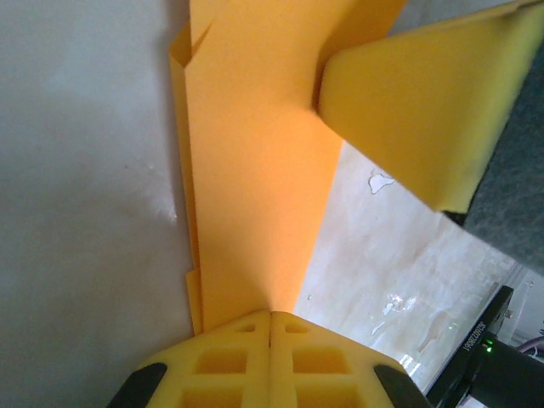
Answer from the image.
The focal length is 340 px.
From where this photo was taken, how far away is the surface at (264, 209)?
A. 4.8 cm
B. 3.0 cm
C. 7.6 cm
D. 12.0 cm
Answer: C
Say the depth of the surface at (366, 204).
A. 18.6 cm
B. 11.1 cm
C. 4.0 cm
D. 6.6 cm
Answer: B
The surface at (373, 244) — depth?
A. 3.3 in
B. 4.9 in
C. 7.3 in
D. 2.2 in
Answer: B
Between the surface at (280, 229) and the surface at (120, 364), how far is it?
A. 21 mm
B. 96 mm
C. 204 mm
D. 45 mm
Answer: D
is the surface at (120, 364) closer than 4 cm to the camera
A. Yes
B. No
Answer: B
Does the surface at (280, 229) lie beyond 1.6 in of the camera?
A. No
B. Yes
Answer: B
